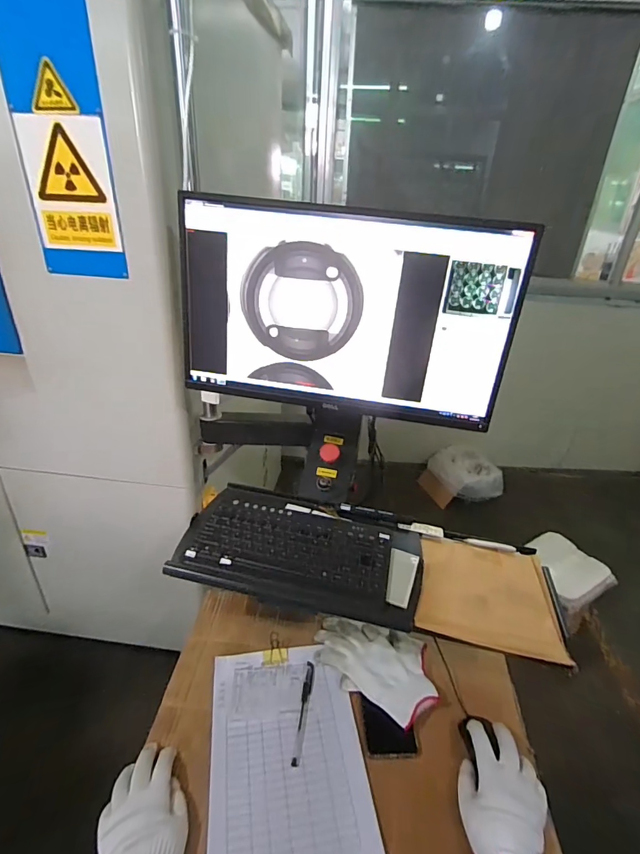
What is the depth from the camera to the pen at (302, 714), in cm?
65.1
